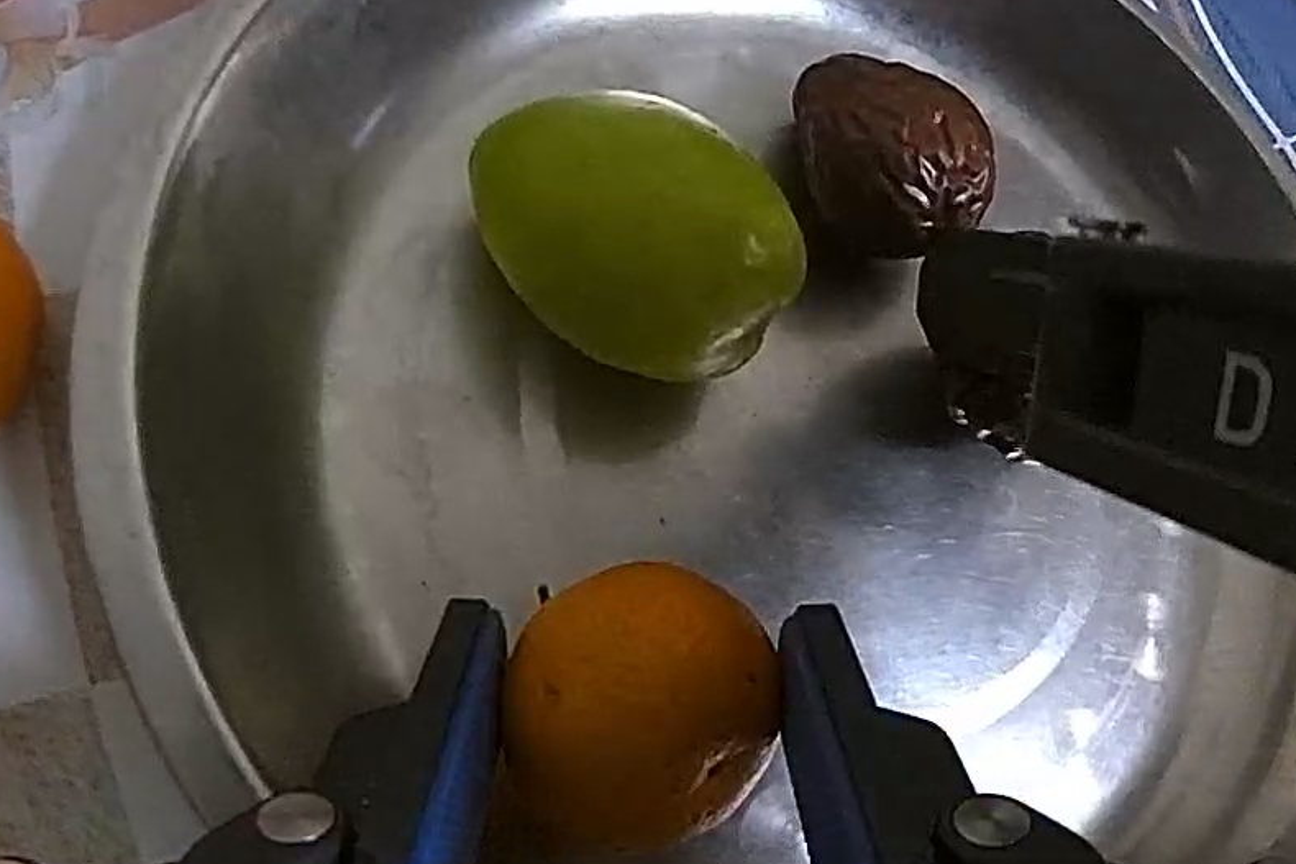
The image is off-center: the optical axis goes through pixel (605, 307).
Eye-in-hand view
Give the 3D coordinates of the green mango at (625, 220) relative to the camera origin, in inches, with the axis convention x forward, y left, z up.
(5.3, 0.0, 0.8)

